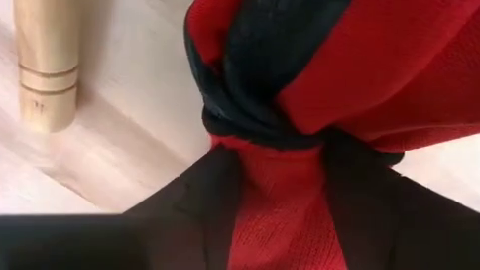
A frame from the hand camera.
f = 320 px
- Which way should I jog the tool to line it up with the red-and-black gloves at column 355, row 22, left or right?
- right
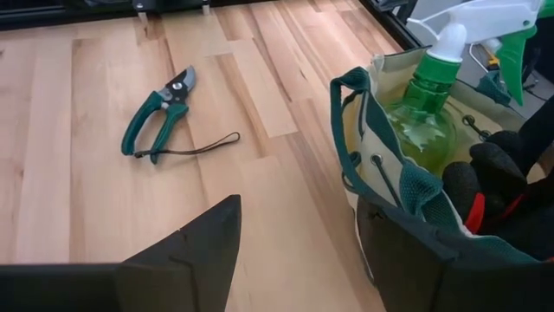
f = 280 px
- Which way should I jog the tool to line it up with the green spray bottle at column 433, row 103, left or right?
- right
